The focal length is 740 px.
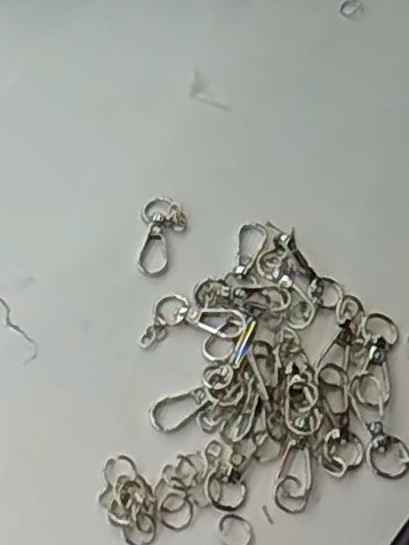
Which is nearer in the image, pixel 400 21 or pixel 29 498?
pixel 29 498

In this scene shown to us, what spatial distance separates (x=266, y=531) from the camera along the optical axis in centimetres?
26.9

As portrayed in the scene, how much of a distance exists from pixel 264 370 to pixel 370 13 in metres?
0.22

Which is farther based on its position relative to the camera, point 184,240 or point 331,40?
point 331,40

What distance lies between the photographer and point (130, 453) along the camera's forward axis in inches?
11.00

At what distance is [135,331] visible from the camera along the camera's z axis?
0.30m

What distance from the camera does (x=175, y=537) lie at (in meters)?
0.27

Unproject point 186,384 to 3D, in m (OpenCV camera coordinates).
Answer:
(-0.007, 0.044, 0.293)

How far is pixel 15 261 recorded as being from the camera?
0.32 m

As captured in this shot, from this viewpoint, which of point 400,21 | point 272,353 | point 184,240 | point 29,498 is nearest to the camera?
point 29,498

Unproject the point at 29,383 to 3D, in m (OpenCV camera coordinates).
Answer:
(-0.069, 0.044, 0.292)

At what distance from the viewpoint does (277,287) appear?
0.31m

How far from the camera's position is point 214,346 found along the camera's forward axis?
299mm

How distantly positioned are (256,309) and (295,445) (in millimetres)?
57

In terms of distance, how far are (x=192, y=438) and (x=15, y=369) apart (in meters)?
0.07

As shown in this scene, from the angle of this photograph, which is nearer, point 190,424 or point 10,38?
point 190,424

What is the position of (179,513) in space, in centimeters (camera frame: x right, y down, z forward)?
(-0.9, 8.6, 26.9)

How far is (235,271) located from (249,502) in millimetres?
95

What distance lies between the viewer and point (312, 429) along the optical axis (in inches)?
11.17

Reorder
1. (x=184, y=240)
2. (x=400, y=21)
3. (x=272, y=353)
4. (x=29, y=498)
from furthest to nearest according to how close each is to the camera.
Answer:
(x=400, y=21), (x=184, y=240), (x=272, y=353), (x=29, y=498)

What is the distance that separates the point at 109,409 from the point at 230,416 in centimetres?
4.7

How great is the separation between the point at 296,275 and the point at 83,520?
130 mm

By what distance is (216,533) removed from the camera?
26.7 centimetres
